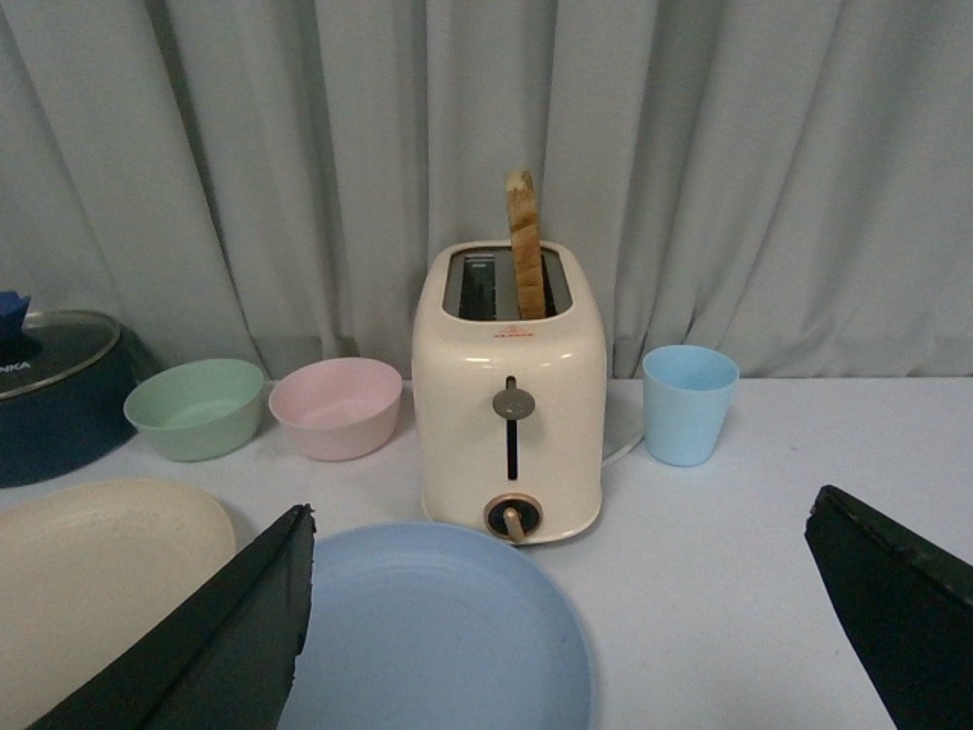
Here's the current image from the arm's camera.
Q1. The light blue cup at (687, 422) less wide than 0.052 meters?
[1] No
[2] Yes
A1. 1

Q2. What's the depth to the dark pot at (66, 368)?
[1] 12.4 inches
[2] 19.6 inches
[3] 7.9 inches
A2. 2

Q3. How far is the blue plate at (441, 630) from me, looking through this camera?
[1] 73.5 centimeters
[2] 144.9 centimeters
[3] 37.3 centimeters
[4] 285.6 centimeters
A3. 3

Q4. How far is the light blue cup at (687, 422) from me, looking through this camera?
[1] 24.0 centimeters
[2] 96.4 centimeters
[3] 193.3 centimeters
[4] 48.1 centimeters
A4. 4

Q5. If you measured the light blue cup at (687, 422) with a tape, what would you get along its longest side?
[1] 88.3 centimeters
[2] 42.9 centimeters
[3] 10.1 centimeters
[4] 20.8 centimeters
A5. 3

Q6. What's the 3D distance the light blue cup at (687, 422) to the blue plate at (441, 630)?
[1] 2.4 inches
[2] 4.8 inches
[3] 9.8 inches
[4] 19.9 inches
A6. 3

